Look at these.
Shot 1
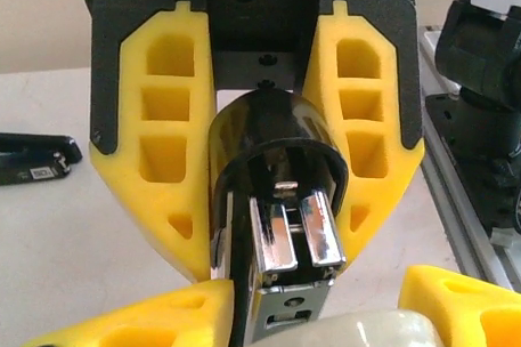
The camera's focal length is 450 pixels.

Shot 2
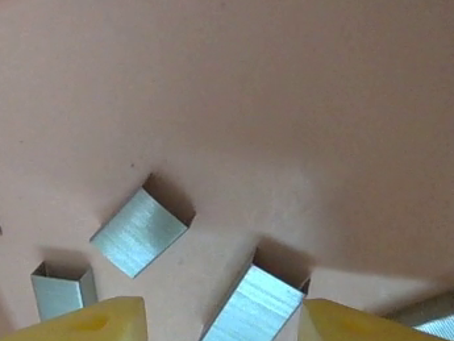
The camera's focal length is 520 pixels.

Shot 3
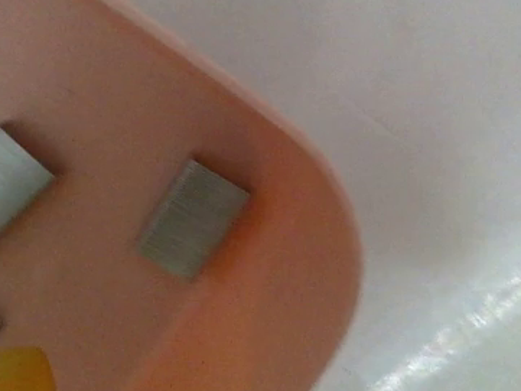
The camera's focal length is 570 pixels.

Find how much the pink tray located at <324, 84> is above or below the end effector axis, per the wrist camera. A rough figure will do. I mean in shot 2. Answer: Up by 41 millimetres.
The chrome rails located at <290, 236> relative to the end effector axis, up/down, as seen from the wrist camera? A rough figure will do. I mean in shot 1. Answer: Up by 21 millimetres.
